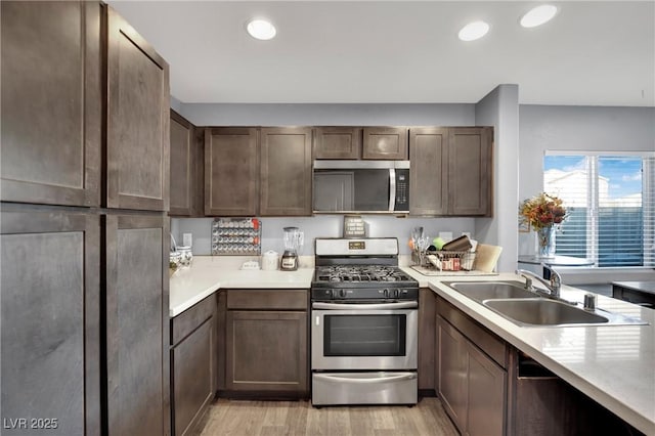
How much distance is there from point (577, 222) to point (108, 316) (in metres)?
4.01

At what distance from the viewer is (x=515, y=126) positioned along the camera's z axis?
8.84 ft

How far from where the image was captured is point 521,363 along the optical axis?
1419mm

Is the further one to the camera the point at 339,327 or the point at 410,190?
the point at 410,190

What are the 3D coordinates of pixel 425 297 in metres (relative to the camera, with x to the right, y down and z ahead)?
(0.72, 0.59, 2.43)

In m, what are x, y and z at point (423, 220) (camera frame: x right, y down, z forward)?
(0.92, 0.02, 3.15)

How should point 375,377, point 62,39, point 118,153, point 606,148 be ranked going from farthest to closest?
point 606,148
point 375,377
point 118,153
point 62,39

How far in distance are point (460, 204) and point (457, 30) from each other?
4.65 ft

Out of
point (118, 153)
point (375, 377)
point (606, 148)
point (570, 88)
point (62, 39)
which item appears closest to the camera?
point (62, 39)

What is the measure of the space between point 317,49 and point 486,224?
2.05 m

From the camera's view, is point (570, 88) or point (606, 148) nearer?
point (570, 88)

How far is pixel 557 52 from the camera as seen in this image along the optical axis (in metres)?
2.15

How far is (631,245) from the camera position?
11.1 ft

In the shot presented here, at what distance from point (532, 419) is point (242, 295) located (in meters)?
1.82

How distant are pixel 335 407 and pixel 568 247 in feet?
9.25

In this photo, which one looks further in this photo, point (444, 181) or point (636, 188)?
point (636, 188)

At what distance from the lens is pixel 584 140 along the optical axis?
3260mm

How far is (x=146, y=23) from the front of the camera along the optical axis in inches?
71.0

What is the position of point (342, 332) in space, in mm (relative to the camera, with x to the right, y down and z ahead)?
(107, 826, 2373)

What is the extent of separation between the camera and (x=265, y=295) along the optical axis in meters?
2.39

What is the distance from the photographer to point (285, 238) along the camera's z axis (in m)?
3.11

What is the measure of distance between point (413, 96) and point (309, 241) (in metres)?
1.61

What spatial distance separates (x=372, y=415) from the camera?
2.28m
